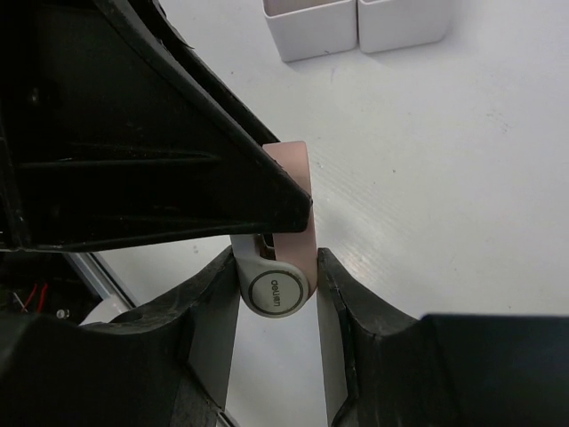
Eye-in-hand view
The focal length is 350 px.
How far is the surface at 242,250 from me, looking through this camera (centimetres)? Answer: About 12.8 cm
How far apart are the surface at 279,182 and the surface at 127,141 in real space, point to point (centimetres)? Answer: About 4.4 cm
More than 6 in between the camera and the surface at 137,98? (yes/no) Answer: No
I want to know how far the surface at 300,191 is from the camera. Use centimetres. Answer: About 11.1 cm
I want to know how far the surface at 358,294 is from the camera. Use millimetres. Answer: About 92 mm
